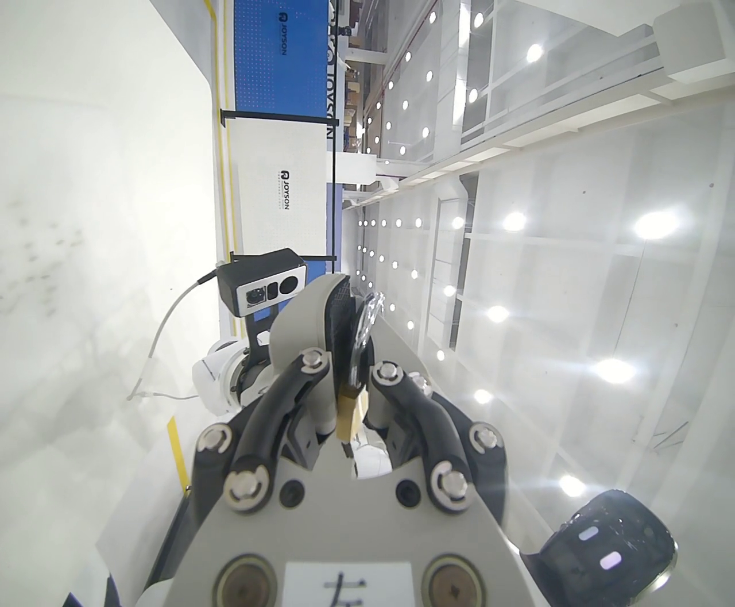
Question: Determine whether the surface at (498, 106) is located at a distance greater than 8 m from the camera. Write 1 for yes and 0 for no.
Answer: 0

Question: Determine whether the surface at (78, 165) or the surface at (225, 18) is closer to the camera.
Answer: surface at (78, 165)

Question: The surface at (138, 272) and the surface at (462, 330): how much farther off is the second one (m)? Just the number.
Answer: 4.65

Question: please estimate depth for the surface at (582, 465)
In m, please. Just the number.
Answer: 3.02

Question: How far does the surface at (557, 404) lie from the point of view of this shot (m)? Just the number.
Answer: 3.33

